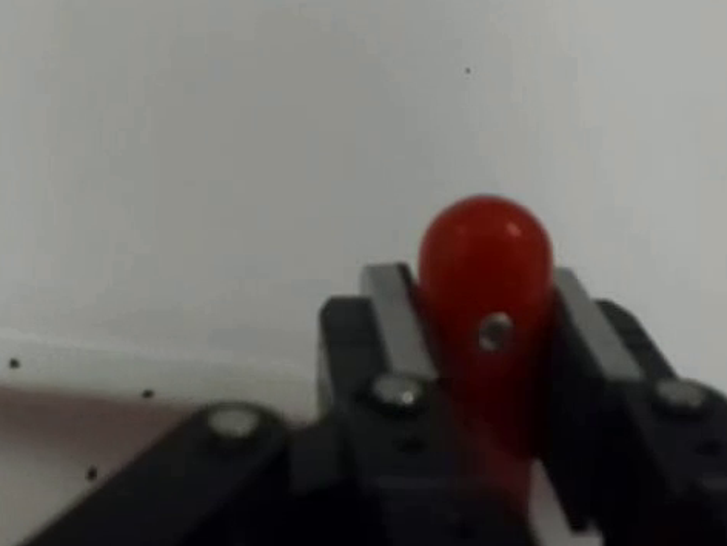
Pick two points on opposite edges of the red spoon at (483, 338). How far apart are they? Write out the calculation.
Real span ~ 3.4 cm
Edges: (478, 436), (491, 196)
Span in the image = sqrt((491 - 478)**2 + (436 - 196)**2) = 240 px
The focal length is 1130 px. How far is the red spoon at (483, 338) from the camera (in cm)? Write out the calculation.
Distance from the camera = focal length * real span / span in the image = 1130 * 3.4 / 240 = 16.0 cm
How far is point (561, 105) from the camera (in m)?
0.26
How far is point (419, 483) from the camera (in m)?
0.11
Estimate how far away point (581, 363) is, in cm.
14.7
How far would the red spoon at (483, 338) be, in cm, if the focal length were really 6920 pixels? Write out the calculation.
Distance from the camera = focal length * real span / span in the image = 6920 * 3.4 / 240 = 98.0 cm
